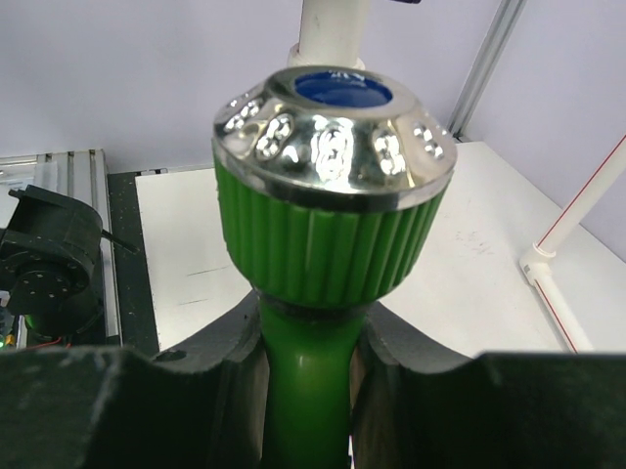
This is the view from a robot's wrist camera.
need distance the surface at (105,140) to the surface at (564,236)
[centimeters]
Around 67.8 cm.
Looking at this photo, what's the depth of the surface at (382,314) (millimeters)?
Roughly 100 mm.
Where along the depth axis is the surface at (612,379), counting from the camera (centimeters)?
Depth: 3.2 cm.
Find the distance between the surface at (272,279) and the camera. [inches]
The depth is 3.0 in.
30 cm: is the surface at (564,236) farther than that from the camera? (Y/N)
Y
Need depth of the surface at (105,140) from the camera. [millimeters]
It's 588 mm away.
